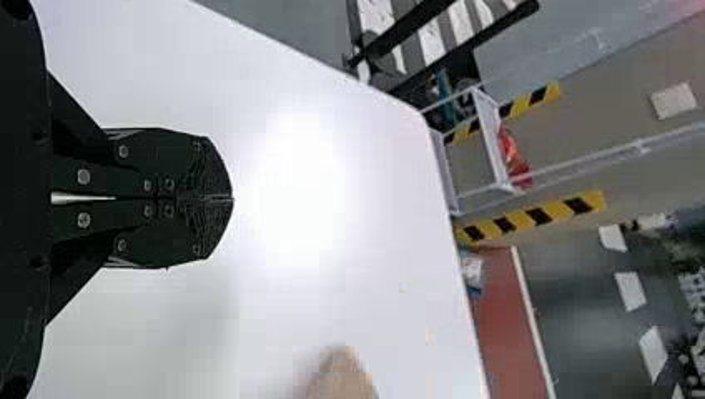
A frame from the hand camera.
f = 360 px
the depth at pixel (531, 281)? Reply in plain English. Roughly 2.97 m.
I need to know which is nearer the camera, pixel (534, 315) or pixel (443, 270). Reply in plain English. It looks like pixel (443, 270) is nearer.
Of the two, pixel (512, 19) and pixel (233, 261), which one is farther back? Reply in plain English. Pixel (512, 19), it's more distant.
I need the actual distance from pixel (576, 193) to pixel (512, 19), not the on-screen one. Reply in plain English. ~0.89 m
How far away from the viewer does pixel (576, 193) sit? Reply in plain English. Depth: 1.76 m.
